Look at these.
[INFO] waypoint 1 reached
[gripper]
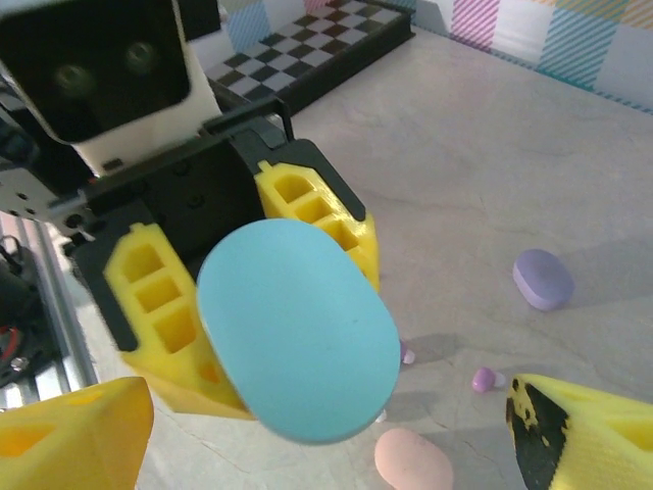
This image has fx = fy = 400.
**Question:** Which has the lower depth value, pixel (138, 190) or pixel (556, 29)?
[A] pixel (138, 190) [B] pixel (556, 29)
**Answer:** [A]

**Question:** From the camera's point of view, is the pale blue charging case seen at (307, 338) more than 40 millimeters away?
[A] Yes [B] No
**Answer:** [A]

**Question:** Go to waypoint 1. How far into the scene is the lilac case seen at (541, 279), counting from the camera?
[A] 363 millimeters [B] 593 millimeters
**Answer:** [A]

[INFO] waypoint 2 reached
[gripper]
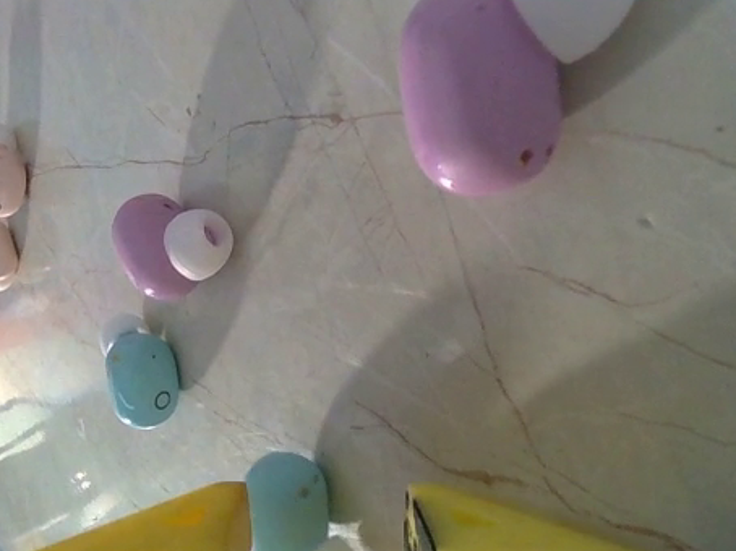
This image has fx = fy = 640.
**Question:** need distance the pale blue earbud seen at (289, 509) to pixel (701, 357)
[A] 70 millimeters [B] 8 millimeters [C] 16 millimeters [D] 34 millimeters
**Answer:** [A]

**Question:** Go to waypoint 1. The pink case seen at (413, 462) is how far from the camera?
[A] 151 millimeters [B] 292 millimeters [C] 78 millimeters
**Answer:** [B]

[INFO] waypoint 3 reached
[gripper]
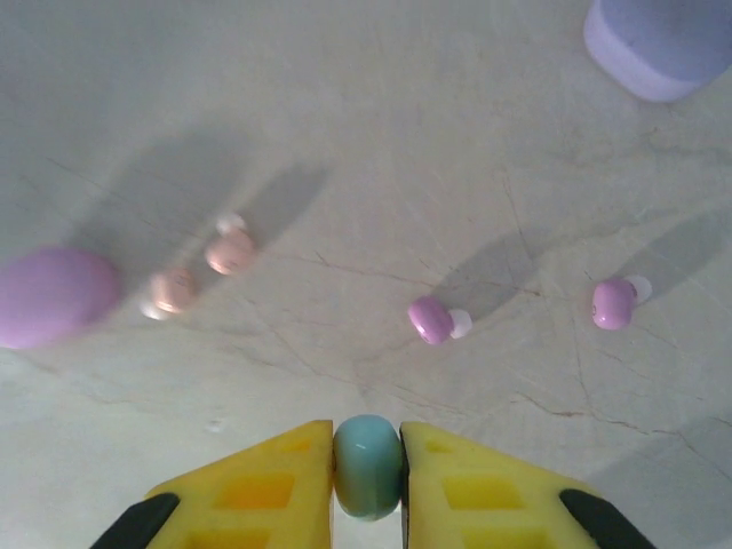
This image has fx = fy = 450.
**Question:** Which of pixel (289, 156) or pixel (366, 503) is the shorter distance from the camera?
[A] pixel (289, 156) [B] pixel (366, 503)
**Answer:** [B]

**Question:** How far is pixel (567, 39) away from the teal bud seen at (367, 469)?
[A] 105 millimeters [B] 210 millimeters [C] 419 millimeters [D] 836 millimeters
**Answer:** [B]

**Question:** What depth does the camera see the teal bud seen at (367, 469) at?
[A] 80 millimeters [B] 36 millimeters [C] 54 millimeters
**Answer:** [A]

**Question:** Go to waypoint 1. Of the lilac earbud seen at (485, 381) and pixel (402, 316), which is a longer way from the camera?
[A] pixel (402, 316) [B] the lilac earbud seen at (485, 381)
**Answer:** [A]

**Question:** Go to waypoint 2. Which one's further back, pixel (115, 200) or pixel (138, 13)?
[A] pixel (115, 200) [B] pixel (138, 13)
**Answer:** [A]

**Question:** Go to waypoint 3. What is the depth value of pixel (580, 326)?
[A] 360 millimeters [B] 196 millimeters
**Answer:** [B]

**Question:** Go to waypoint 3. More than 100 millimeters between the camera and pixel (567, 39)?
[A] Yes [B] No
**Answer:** [A]

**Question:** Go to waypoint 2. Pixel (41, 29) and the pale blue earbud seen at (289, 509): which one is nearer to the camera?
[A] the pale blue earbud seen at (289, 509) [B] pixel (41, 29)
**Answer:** [A]

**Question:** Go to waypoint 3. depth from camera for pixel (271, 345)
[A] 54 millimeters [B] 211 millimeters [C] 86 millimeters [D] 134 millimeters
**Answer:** [B]

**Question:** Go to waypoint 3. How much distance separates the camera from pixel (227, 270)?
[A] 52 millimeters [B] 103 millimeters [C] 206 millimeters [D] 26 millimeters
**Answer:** [C]

